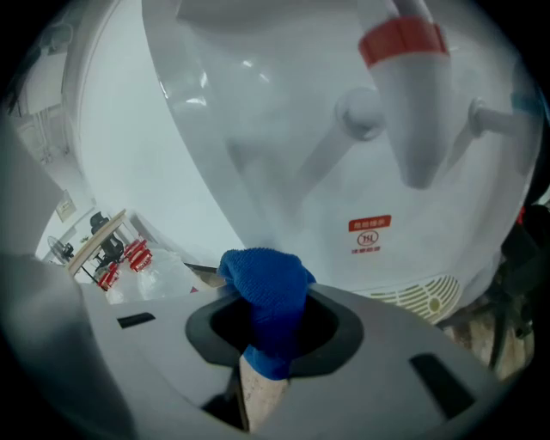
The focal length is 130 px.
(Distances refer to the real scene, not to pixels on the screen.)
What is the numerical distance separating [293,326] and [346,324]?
3.5cm

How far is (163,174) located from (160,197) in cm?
16.8

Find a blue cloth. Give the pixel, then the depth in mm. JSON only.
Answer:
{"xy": [267, 291], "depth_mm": 69}

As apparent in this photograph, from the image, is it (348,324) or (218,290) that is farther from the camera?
(218,290)

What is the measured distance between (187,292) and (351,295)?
2.230ft

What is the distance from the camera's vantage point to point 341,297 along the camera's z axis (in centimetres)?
6.8

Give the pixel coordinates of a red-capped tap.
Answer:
(409,94)

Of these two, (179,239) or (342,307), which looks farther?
(179,239)

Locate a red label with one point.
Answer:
(369,225)

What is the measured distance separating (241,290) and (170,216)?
0.752m

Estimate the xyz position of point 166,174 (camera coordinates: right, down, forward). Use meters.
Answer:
(-0.443, -0.172, 0.420)

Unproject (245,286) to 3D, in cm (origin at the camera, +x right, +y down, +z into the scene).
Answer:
(-1.8, 4.1, 7.1)

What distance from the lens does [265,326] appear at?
64mm

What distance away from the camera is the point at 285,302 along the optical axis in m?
0.069

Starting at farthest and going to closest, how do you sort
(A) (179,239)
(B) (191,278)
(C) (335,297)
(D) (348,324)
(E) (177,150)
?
1. (A) (179,239)
2. (B) (191,278)
3. (E) (177,150)
4. (C) (335,297)
5. (D) (348,324)

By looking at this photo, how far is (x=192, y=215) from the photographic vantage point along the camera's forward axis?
520mm

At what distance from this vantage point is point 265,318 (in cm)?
6.5

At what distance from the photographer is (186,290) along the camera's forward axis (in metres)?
0.481

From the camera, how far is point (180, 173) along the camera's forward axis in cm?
39.8

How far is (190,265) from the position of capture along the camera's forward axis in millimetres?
922
